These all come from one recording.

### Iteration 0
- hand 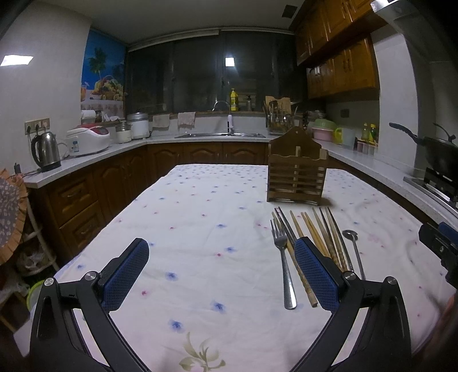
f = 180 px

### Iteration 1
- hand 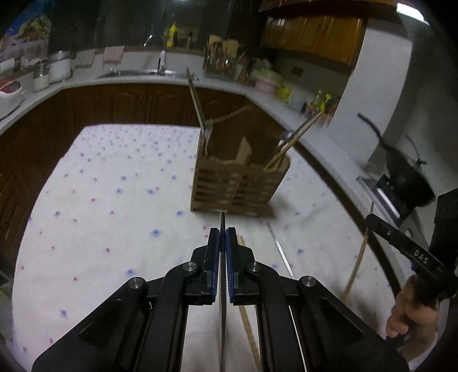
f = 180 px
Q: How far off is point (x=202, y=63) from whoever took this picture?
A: 138.4cm
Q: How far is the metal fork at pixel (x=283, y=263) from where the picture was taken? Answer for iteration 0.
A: 22.8cm
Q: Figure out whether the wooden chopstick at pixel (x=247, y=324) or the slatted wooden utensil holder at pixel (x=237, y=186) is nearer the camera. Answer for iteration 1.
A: the wooden chopstick
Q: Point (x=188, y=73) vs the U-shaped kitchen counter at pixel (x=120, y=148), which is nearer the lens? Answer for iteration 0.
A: the U-shaped kitchen counter at pixel (x=120, y=148)
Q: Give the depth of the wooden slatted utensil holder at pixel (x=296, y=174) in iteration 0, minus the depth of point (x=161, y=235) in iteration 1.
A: 12.1cm
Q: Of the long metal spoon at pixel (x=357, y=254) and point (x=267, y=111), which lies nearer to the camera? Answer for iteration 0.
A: the long metal spoon at pixel (x=357, y=254)
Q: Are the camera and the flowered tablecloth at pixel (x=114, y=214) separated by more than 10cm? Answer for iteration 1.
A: yes
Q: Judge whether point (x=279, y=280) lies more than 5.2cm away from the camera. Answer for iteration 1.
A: yes
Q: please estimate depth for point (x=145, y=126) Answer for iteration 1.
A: 52.1cm
